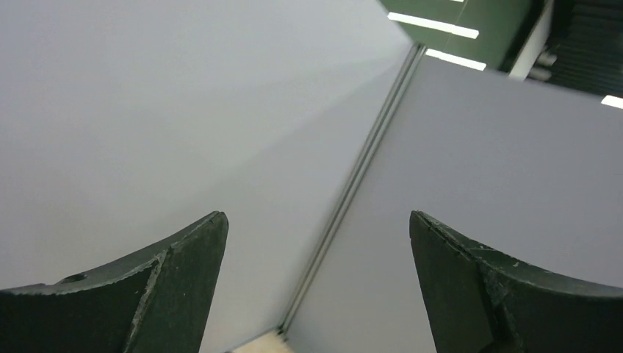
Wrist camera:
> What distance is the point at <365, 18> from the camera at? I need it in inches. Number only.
26.4
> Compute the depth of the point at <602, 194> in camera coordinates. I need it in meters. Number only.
0.626
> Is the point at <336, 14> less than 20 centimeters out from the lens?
no
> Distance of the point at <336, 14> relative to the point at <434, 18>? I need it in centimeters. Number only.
217.1
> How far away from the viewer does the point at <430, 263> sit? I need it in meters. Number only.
0.119
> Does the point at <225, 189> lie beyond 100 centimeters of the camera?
no
